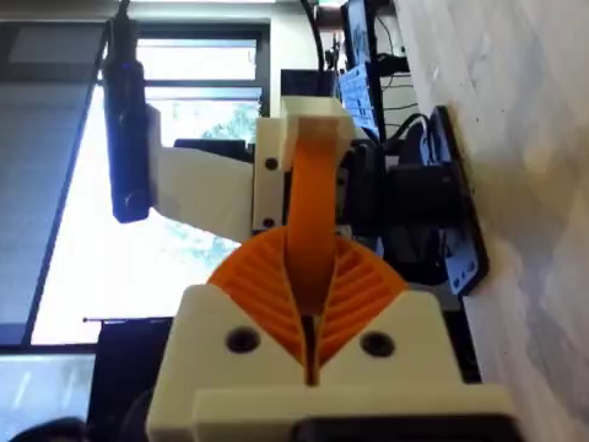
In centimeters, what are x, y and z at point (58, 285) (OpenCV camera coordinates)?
(-73.4, 20.0, 139.9)

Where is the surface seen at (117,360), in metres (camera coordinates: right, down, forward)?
(-0.489, 0.385, 1.246)

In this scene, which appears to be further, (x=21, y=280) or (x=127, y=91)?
(x=21, y=280)

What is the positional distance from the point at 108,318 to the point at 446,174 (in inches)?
45.29

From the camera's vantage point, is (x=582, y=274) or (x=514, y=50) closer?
(x=582, y=274)

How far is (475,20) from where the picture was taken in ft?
1.27

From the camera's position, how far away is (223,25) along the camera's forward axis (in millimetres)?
1650

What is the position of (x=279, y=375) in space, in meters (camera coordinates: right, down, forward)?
(-0.004, 0.041, 0.121)

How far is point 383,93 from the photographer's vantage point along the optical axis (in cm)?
73.4

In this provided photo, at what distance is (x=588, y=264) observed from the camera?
0.26 m

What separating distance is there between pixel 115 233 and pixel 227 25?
0.86 m

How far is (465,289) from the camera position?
1.299 feet

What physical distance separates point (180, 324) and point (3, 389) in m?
1.47

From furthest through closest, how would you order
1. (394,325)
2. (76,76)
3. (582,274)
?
(76,76) > (582,274) > (394,325)

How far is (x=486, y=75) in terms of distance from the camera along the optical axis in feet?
1.22

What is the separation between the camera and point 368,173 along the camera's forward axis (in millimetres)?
370

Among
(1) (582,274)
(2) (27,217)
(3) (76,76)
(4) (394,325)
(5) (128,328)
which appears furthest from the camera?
(3) (76,76)

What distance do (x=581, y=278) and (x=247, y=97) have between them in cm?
154.2

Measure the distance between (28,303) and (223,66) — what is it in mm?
1038

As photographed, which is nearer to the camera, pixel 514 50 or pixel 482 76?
pixel 514 50

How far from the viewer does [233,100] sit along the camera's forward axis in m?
1.71

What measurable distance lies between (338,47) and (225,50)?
2.447ft

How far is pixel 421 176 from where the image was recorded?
406 millimetres
